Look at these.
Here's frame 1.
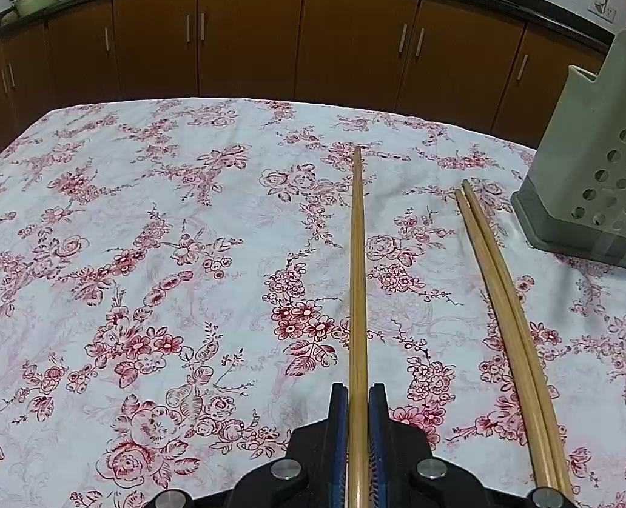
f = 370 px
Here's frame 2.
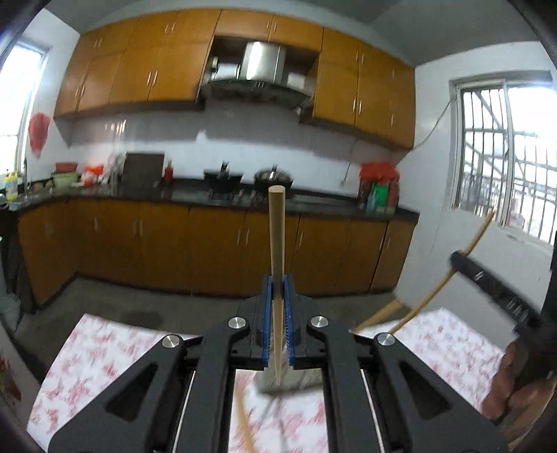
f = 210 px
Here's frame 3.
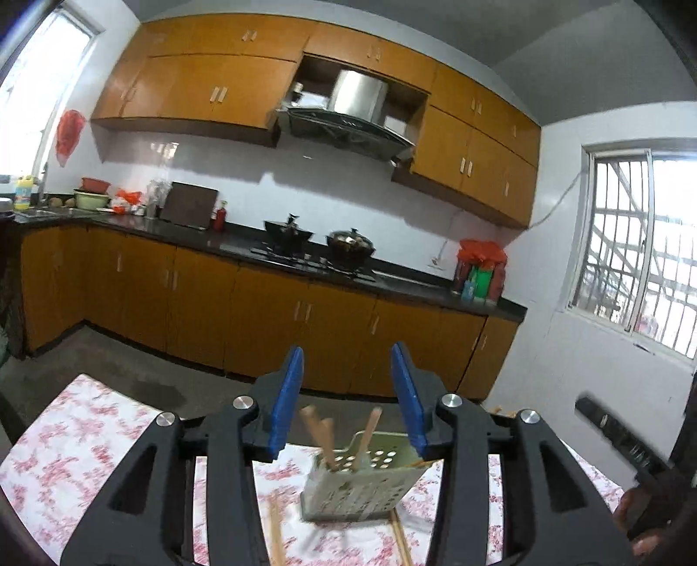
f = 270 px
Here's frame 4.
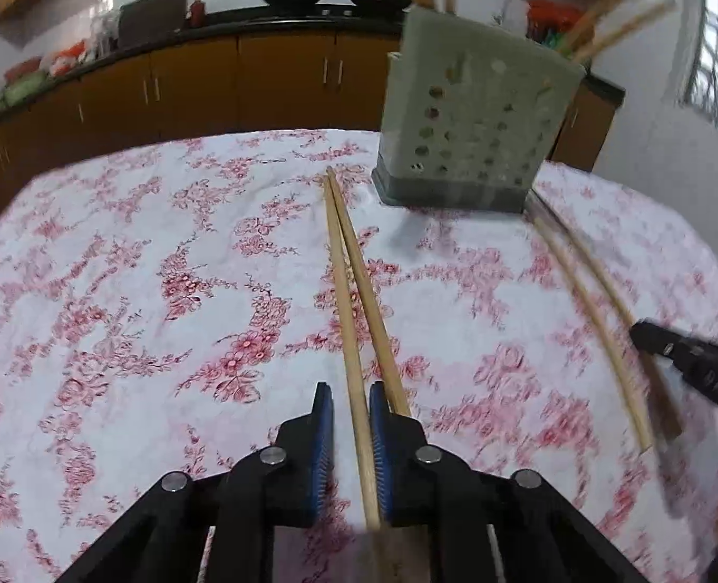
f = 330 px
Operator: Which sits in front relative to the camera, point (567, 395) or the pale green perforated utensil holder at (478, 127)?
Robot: point (567, 395)
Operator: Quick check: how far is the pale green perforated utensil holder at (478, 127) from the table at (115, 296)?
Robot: about 25.6 cm
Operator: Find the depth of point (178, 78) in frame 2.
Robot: about 122.9 cm
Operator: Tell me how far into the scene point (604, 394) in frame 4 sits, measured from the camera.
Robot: about 14.2 cm
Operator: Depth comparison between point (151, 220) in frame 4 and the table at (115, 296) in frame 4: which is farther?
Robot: point (151, 220) in frame 4
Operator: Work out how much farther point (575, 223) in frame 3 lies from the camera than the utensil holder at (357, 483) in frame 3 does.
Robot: about 110.5 cm
